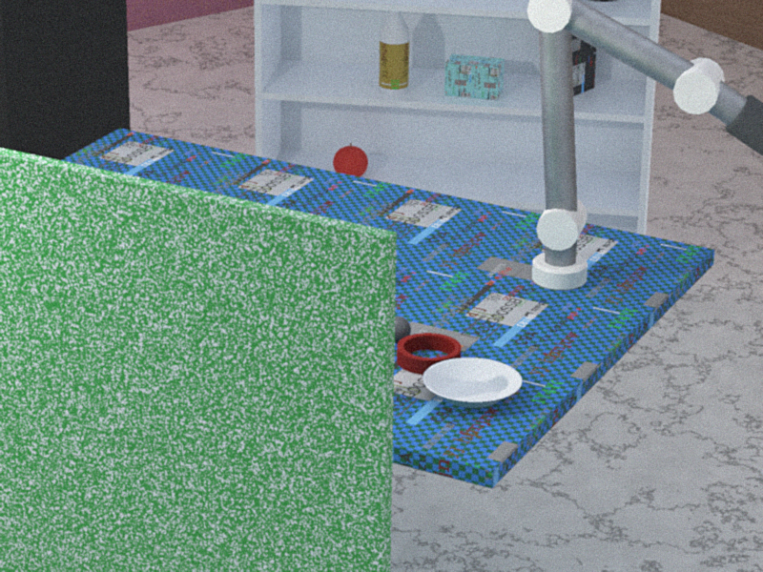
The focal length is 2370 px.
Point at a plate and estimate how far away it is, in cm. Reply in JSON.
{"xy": [472, 381], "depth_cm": 343.3}
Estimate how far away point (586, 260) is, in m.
3.773
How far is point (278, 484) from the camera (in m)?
2.932
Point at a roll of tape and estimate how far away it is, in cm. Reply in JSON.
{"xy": [425, 344], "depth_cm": 353.3}
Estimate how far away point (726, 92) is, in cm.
354.5
